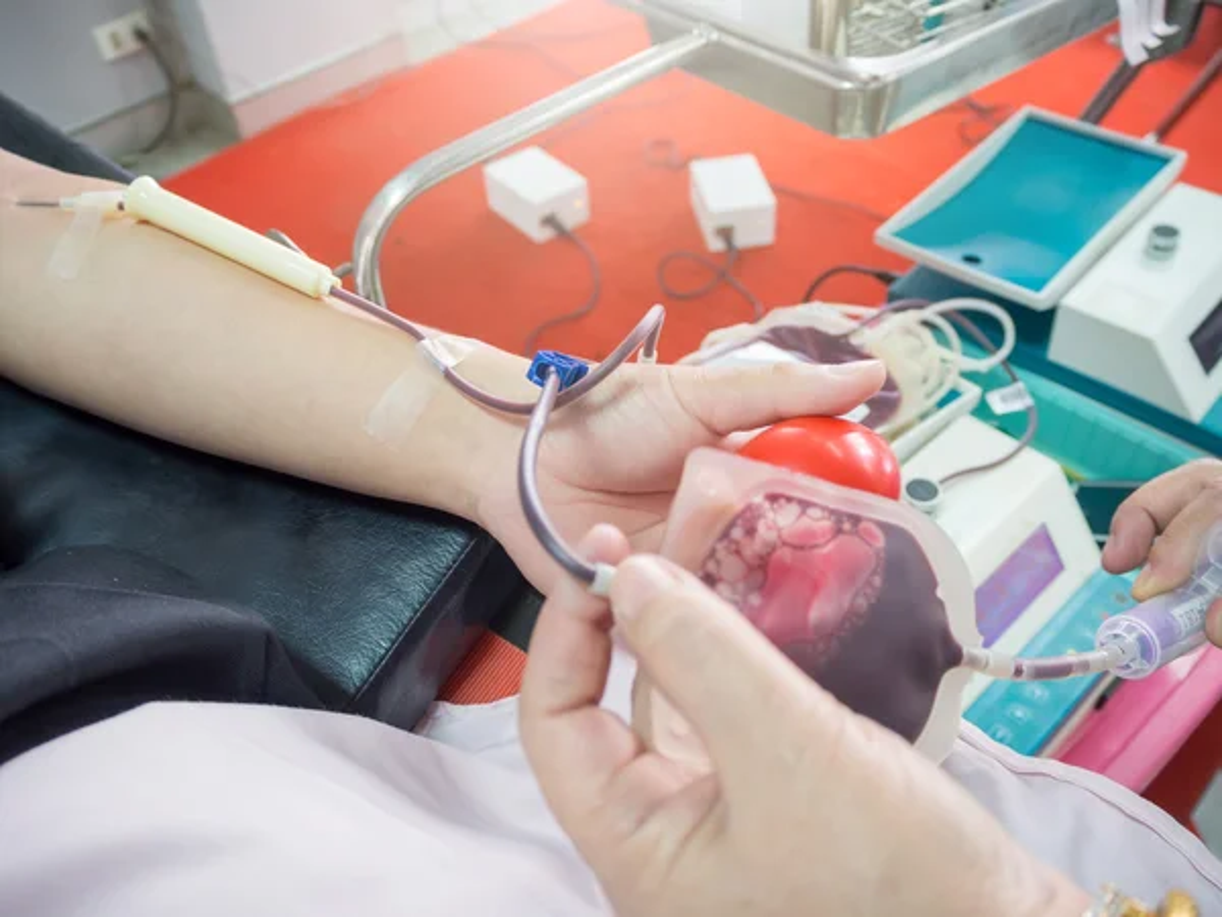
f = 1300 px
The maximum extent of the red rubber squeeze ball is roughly 5 cm.
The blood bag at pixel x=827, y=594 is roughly 12 cm across.
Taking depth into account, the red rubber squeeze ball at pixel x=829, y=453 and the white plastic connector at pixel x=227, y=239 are 30 cm apart.
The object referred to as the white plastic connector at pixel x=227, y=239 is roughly 11 cm long.
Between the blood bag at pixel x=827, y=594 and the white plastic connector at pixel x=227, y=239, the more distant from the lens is the white plastic connector.
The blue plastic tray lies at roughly 96 cm from the camera.
